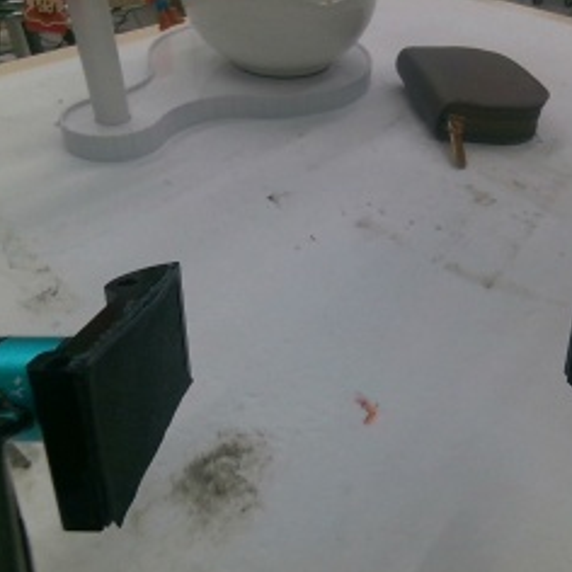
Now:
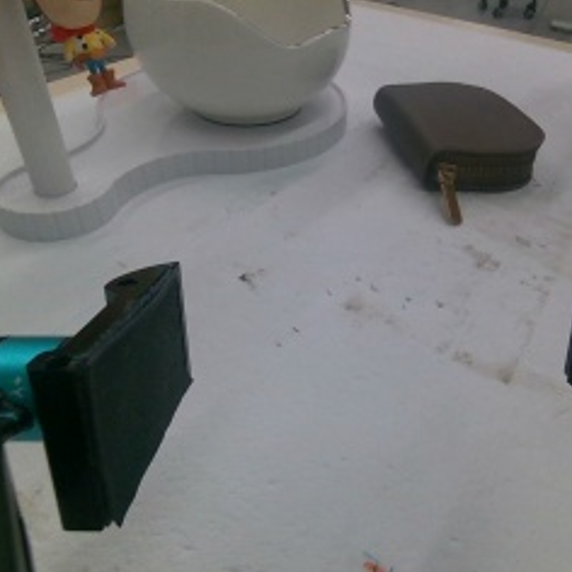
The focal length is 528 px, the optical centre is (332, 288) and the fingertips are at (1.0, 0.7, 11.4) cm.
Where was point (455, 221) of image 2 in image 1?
[460, 165]
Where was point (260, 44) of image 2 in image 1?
[296, 1]
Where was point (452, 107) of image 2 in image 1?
[466, 67]
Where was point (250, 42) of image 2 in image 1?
out of view
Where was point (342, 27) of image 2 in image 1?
out of view
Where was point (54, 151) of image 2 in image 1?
[115, 88]
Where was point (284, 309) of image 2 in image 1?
[304, 222]
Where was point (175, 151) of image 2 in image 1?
[216, 94]
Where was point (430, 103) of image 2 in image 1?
[446, 62]
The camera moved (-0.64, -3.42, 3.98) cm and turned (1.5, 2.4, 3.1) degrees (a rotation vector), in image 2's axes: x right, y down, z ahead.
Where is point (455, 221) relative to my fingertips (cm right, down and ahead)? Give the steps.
Same point in image 1: (460, 165)
Lens distortion: small
Without the rotation = (460, 165) rotated by (-1.5, -2.4, -3.1) degrees = (430, 174)
Parallax in y = 174 − 221 = -47 px
Pixels from centre = 174 − 288 = -114 px
Depth = (focal length × move down − pixels from centre × move ahead) / parallax = (528 × (-3.42) − (-114) × 3.98) / (-47) = (-1805.76 − (-453.72)) / (-47) = -1352.04 / (-47) = 28.8 cm
Right of the camera = (x − centre x) × depth / focal length = (455 − 332) × 28.8 / 528 = 6.7 cm
Down from the camera = (y − centre y) × depth / focal length = (221 − 288) × 28.8 / 528 = -3.7 cm
Offset = (right, down, depth) − fingertips = (6.7, -3.7, 28.8) − (1.0, 0.7, 11.4) = (5.7, -4.4, 17.4) cm
Would closing now pinch that exact spot? no
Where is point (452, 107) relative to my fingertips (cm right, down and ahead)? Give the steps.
Same point in image 1: (466, 67)
Lens distortion: small
Without the rotation = (466, 67) rotated by (-1.5, -2.4, -3.1) degrees = (430, 79)
Parallax in y = 79 − 107 = -28 px
Pixels from centre = 79 − 288 = -209 px
Depth = (focal length × move down − pixels from centre × move ahead) / parallax = (528 × (-3.42) − (-209) × 3.98) / (-28) = (-1805.76 − (-831.82)) / (-28) = -973.94 / (-28) = 34.8 cm
Right of the camera = (x − centre x) × depth / focal length = (452 − 332) × 34.8 / 528 = 7.9 cm
Down from the camera = (y − centre y) × depth / focal length = (107 − 288) × 34.8 / 528 = -11.9 cm
Offset = (right, down, depth) − fingertips = (7.9, -11.9, 34.8) − (1.0, 0.7, 11.4) = (6.9, -12.6, 23.4) cm
Would closing now pinch that exact spot? no
